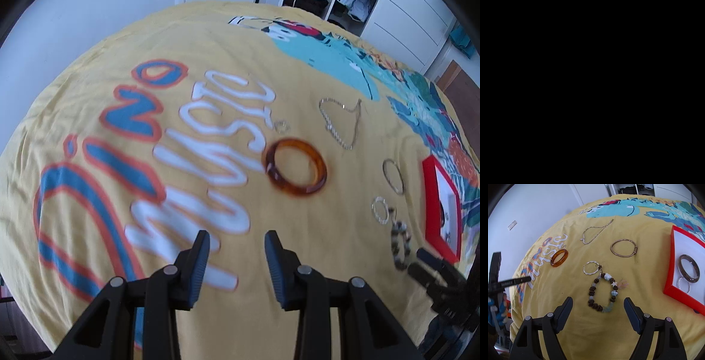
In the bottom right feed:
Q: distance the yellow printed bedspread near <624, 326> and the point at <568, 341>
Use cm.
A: Around 10.9 centimetres, point to point.
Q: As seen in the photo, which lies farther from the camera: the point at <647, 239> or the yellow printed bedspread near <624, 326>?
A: The point at <647, 239> lies farther out.
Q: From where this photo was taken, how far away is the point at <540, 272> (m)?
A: Close to 0.247 metres.
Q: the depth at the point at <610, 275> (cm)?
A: Looks like 15.9 centimetres.
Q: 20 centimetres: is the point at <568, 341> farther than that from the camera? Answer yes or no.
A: No
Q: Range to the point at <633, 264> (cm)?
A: Close to 16.5 centimetres.
